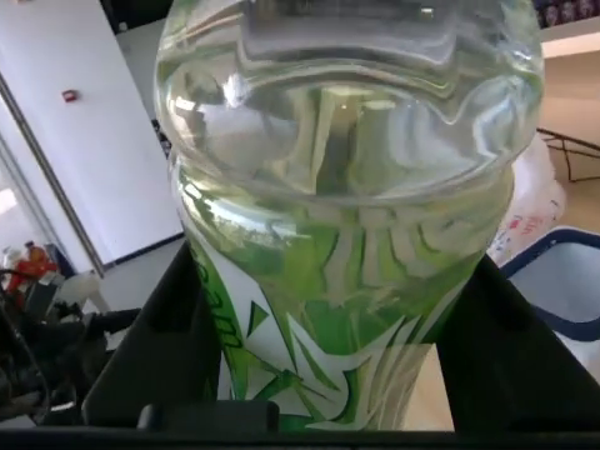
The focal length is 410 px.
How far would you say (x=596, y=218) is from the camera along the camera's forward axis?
43.9 centimetres

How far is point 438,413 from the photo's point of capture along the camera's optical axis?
289 mm

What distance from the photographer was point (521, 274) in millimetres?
295

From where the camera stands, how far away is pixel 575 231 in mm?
308

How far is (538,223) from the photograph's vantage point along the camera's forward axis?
411 millimetres

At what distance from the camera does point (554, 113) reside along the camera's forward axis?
632mm

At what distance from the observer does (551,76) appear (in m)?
0.61

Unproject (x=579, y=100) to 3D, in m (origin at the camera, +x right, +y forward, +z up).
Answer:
(0.401, 0.586, 0.179)

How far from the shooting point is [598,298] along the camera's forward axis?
24.6 centimetres

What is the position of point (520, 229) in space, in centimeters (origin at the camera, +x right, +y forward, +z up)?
(21.6, 40.0, -0.4)

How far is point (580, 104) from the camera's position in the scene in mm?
586
